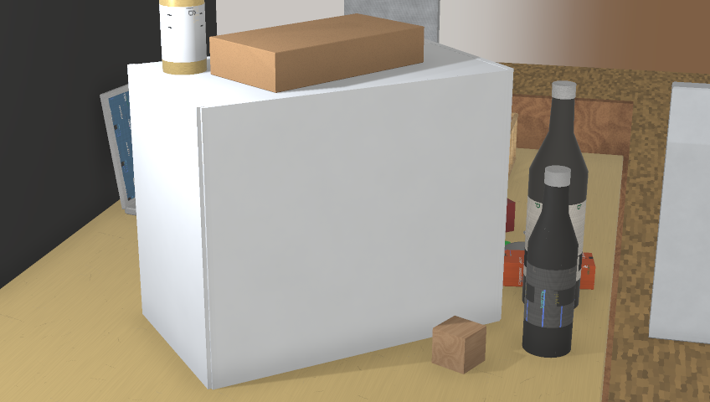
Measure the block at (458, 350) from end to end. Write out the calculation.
True size: about 6.6 cm
Edges: (457, 371), (460, 317)
Size in pixels = sqrt((460 - 457)^2 + (371 - 317)^2) = 54 px
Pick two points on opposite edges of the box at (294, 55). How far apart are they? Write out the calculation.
True size: about 26.5 cm
Edges: (210, 69), (423, 35)
Size in pixels = sqrt((423 - 210)^2 + (69 - 35)^2) = 216 px
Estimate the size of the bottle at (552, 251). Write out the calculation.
True size: about 23.6 cm
Edges: (546, 357), (557, 166)
Size in pixels = sqrt((557 - 546)^2 + (357 - 166)^2) = 191 px
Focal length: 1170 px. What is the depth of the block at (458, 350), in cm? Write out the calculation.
Depth = focal length * true size / size in pixels = 1170 * 6.6 / 54 = 143.0 cm
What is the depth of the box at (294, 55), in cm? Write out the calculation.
Depth = focal length * true size / size in pixels = 1170 * 26.5 / 216 = 143.5 cm
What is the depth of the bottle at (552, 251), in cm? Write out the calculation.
Depth = focal length * true size / size in pixels = 1170 * 23.6 / 191 = 144.6 cm
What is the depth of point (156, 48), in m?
2.065
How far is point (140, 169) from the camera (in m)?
1.442
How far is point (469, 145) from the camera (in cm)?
141.0
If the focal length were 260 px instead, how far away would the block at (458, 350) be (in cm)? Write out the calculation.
Depth = focal length * true size / size in pixels = 260 * 6.6 / 54 = 31.8 cm
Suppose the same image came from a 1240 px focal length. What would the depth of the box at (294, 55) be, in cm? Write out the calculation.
Depth = focal length * true size / size in pixels = 1240 * 26.5 / 216 = 152.1 cm
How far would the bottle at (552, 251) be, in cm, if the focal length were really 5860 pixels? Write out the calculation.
Depth = focal length * true size / size in pixels = 5860 * 23.6 / 191 = 724.1 cm
